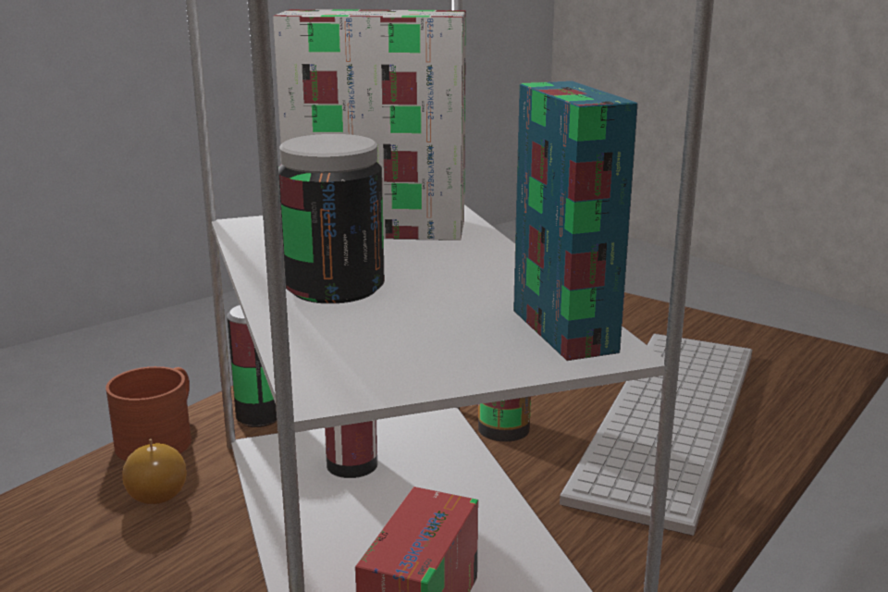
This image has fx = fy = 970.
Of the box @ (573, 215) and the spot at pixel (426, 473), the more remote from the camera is the spot at pixel (426, 473).
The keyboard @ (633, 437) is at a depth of 1042 mm.
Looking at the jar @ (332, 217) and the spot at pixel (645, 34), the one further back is the spot at pixel (645, 34).
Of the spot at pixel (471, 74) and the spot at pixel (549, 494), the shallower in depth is the spot at pixel (549, 494).
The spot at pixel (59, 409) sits 2912 mm from the camera.
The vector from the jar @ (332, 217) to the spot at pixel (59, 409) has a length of 2474 mm.
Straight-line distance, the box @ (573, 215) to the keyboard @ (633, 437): 489 mm.
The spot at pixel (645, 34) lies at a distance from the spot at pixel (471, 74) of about 777 mm.
